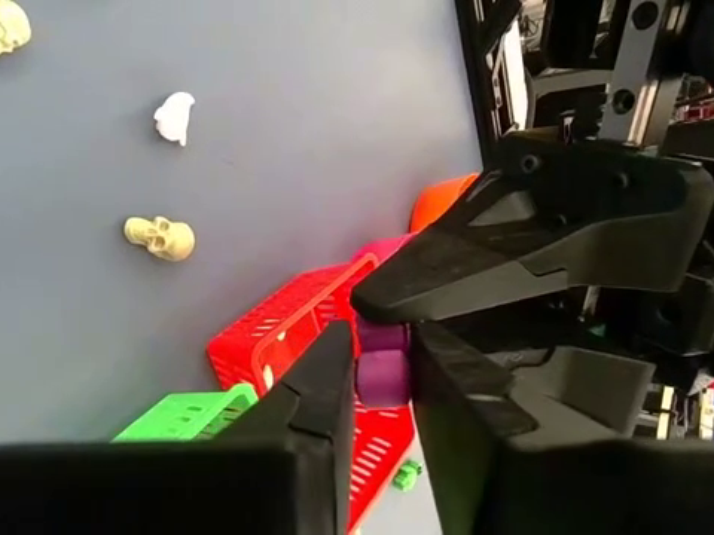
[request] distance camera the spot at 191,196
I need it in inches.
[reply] The distance from the camera to the spot at 191,196 is 10.0 inches.
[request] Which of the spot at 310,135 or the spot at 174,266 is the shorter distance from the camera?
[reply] Between the spot at 174,266 and the spot at 310,135, the nearer to the camera turns out to be the spot at 174,266.
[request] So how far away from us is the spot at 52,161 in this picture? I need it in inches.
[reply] Measured from the camera, the spot at 52,161 is 7.8 inches away.
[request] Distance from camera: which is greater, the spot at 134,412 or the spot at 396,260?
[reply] Between the spot at 134,412 and the spot at 396,260, the more distant from the lens is the spot at 134,412.
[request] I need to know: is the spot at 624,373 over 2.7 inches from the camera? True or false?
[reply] true
